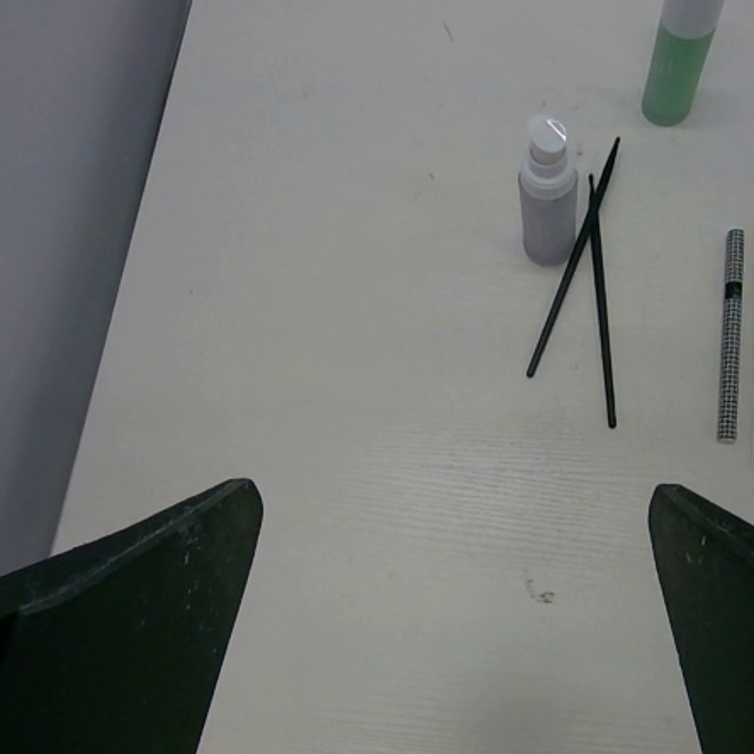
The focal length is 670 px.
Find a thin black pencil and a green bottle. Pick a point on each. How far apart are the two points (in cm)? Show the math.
Thin black pencil: at (608, 168), depth ≈ 40.5 cm
Green bottle: at (680, 92), depth ≈ 39.2 cm
Difference across the image ≈ 5.7 cm
Depth difference = 40.5 − 39.2 = 1.3 cm
Total distance = √(difference across the image² + depth difference²) = √(5.7² + 1.3²) = 5.8 cm
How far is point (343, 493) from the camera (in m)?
0.38
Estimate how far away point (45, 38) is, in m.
0.39
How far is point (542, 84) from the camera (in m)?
0.43
